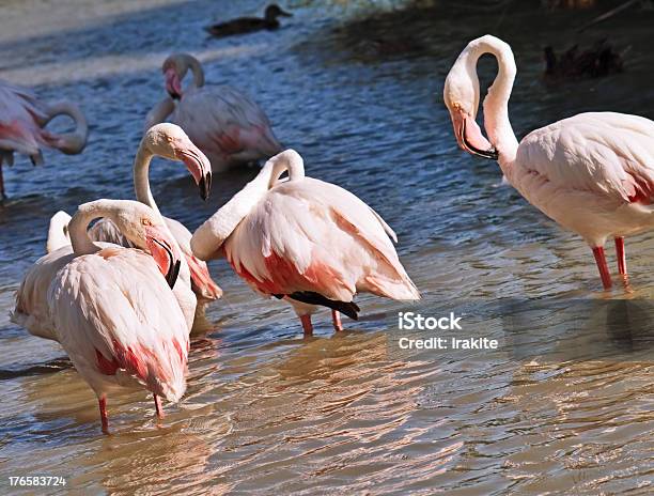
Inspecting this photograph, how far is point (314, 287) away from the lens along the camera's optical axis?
37.0 ft

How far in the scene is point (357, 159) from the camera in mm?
19109

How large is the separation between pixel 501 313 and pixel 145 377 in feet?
8.29

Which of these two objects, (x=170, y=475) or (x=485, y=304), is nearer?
(x=170, y=475)

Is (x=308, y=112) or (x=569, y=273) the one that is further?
(x=308, y=112)

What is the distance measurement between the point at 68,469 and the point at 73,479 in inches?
7.9

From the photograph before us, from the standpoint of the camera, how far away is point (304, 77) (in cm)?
2547

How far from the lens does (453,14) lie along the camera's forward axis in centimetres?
2867

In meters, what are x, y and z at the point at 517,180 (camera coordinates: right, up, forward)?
(0.94, 0.33, 12.01)

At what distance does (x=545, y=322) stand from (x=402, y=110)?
1031cm

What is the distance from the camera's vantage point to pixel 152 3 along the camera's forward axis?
3919 centimetres

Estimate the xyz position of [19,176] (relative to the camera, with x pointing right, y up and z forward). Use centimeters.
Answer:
(-277, 64, 2197)

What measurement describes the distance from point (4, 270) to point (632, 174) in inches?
238

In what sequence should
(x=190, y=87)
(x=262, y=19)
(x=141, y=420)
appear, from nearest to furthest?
1. (x=141, y=420)
2. (x=190, y=87)
3. (x=262, y=19)

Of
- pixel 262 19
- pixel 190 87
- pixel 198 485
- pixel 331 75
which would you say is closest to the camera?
pixel 198 485

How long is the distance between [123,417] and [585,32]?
14635 millimetres

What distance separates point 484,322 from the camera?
11594mm

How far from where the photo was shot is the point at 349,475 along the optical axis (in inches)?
341

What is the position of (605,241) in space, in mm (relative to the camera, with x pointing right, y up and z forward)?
(1417, 35, 12422)

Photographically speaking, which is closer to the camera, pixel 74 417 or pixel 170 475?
pixel 170 475

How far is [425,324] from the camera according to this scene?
11.9 metres

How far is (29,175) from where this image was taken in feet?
71.9

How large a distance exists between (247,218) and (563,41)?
13140 millimetres
